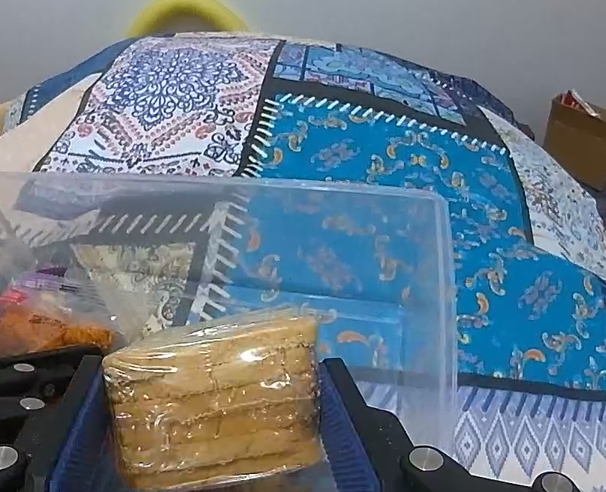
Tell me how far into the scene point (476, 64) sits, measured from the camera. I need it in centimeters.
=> 119 cm
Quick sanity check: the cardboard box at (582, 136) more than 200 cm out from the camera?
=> nope
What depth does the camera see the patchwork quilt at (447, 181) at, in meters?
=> 0.36 m
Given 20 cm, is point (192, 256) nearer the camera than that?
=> nope
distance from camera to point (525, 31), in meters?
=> 1.11 m
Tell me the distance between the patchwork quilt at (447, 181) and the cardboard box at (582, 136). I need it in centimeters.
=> 90 cm
